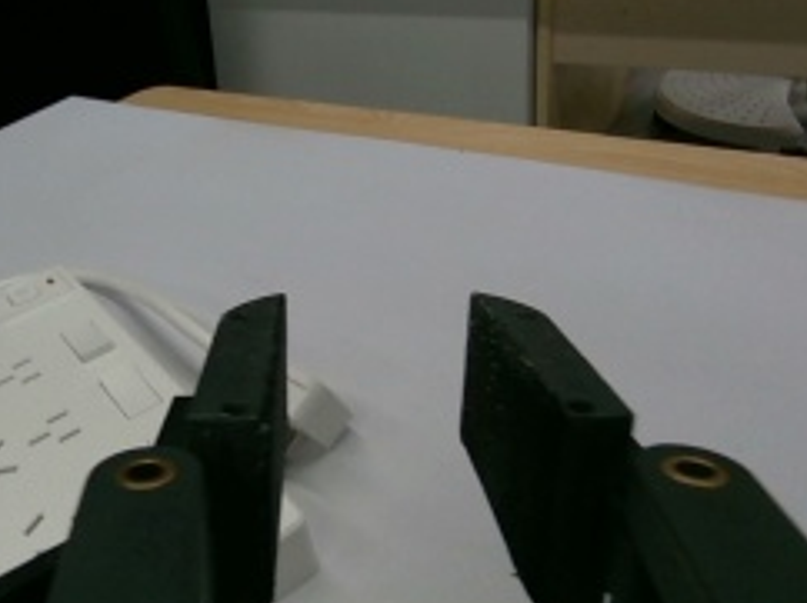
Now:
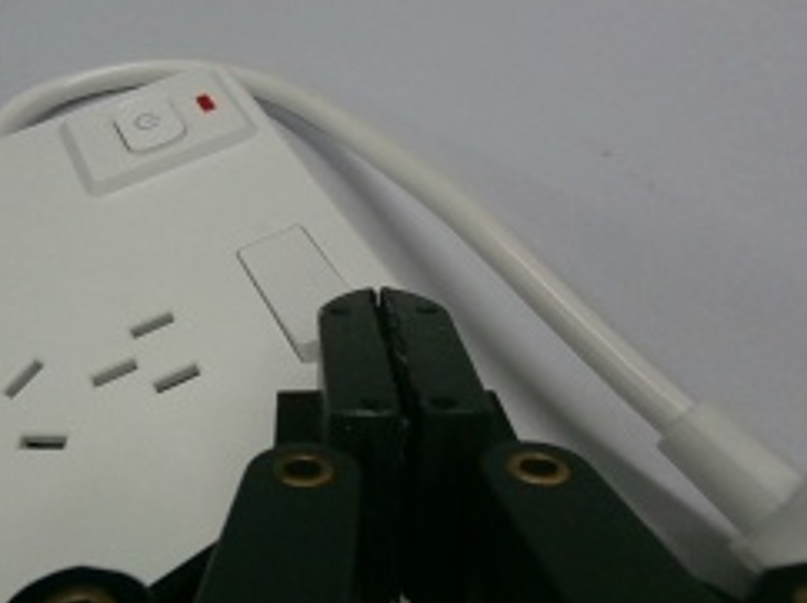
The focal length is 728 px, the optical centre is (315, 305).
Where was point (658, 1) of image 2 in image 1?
[300, 209]
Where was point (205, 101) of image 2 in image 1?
[50, 280]
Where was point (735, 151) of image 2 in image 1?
[316, 270]
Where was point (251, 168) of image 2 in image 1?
[70, 303]
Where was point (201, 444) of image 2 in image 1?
[39, 394]
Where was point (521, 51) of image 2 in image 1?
[226, 242]
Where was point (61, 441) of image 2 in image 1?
out of view
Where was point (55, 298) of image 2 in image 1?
out of view
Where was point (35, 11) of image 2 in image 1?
out of view
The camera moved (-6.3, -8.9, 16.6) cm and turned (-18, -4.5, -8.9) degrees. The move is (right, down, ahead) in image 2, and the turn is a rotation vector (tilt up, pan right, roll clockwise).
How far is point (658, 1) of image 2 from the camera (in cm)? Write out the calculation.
Match in image 1: (300, 209)
Lens distortion: small
Without the rotation = (300, 209) rotated by (18, 4.5, 8.9) degrees = (394, -39)
Disparity in x = 394 - 658 = -264 px
Pixels from centre = 394 - 315 = 79 px
Depth = (focal length * move right - pixels from centre * move ahead) / disparity = (728 * (-6.3) - 79 * 16.6) / (-264) = (-4586.4 - 1311.4) / (-264) = -5897.8 / (-264) = 22.3 cm
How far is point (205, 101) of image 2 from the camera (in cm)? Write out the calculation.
Match in image 1: (50, 280)
Lens distortion: small
Without the rotation = (50, 280) rotated by (18, 4.5, 8.9) degrees = (123, 6)
Disparity in y = 6 - 101 = -95 px
Pixels from centre = 6 - 305 = -299 px
Depth = (focal length * move down - pixels from centre * move ahead) / disparity = (728 * (-8.9) - (-299) * 16.6) / (-95) = (-6479.2 - (-4963.4)) / (-95) = -1515.8 / (-95) = 16.0 cm
